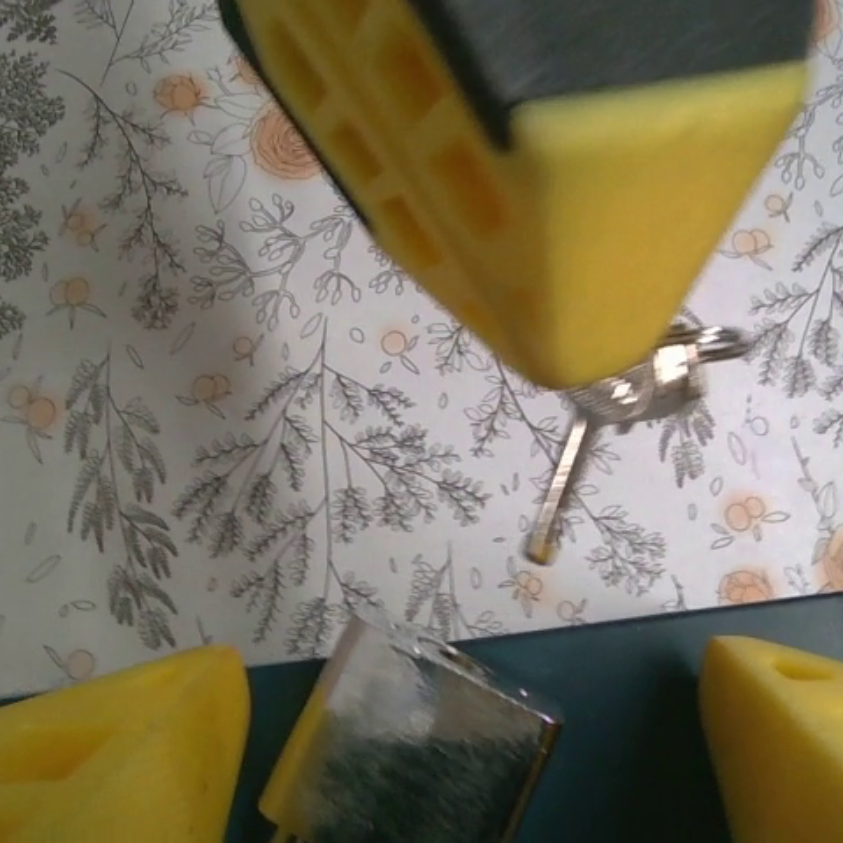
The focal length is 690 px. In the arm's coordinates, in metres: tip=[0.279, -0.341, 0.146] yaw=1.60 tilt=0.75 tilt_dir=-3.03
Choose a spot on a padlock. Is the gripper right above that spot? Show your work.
Padlock: at (410, 747)
Where the gripper would land: (472, 672)
Gap right in the image ≈ -0.008 m
Gap up in the image ≈ -0.010 m
Image right, in the arm's axes = (cos(yaw), sin(yaw)) = (cos(1.60), sin(1.60)) = (-0.029, 1.000)
Image up, in the arm's axes = (-sin(yaw), cos(yaw)) = (-1.000, -0.029)
Move = gap right × image right + gap up × image up = -0.008 × (-0.029, 1.000) + (-0.010) × (-1.000, -0.029) = (0.010, -0.008) m
Goal = tip + move = (0.279, -0.341) + (0.010, -0.008) = (0.289, -0.349) m
Distance to move = √(0.010² + (-0.008)²) = 0.013 m
Lined up (within 0.02 m)? 0.013 < 0.02, so yes
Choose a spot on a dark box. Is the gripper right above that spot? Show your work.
Dark box: at (645, 684)
Where the gripper would land: (472, 672)
Gap right in the image ≈ 0.026 m
Gap up in the image ≈ -0.003 m
Image right, in the arm's axes = (cos(yaw), sin(yaw)) = (cos(1.60), sin(1.60)) = (-0.029, 1.000)
Image up, in the arm's axes = (-sin(yaw), cos(yaw)) = (-1.000, -0.029)
Move = gap right × image right + gap up × image up = 0.026 × (-0.029, 1.000) + (-0.003) × (-1.000, -0.029) = (0.002, 0.026) m
Goal = tip + move = (0.279, -0.341) + (0.002, 0.026) = (0.281, -0.315) m
Distance to move = √(0.002² + 0.026²) = 0.026 m
Lined up (within 0.02 m)? 0.026 ≥ 0.02, so no
